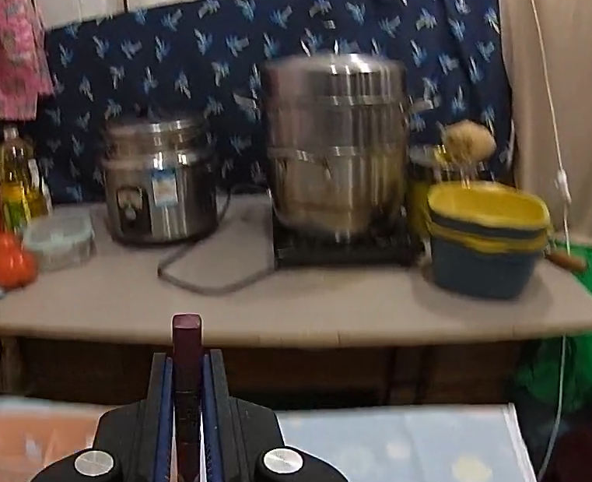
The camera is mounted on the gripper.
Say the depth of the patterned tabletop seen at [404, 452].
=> Depth: 50.1 centimetres.
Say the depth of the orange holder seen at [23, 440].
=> Depth: 35.5 centimetres.
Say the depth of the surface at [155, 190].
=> Depth: 92.1 centimetres.
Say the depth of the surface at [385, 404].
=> Depth: 91.4 centimetres.
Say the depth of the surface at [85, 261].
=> Depth: 90.9 centimetres.
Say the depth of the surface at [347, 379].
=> Depth: 85.4 centimetres.
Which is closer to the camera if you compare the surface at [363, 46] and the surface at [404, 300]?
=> The surface at [404, 300] is closer to the camera.
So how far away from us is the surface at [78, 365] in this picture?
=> The depth is 83.7 centimetres.
